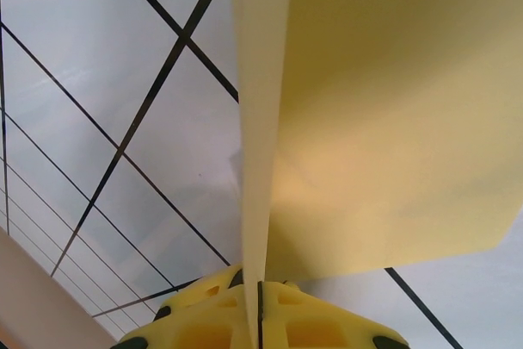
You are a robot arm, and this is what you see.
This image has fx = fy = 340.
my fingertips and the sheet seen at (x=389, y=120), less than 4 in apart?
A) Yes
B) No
A) Yes
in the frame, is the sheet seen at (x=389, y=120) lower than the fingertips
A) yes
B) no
B) no
